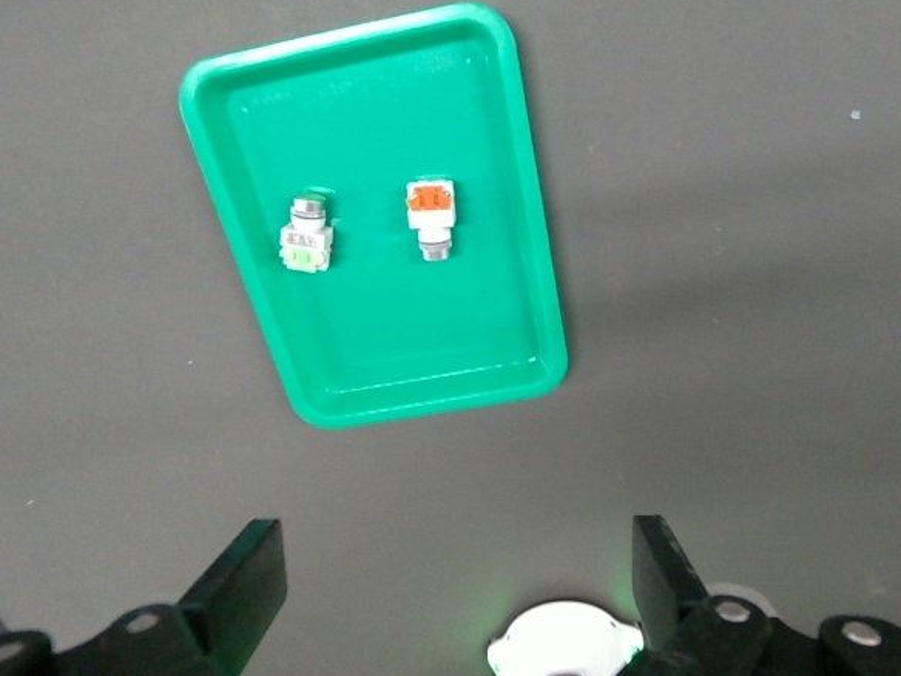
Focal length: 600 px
> gripper cam: up or down to line up with the green tray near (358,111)?
a) down
b) up
b
> how far left or right do the fingers have to go to be in line with the green tray
a) left by 4.1 inches
b) right by 4.1 inches
a
> Give me the depth of the green tray.
a) 4.0 inches
b) 19.0 inches
c) 8.7 inches
b
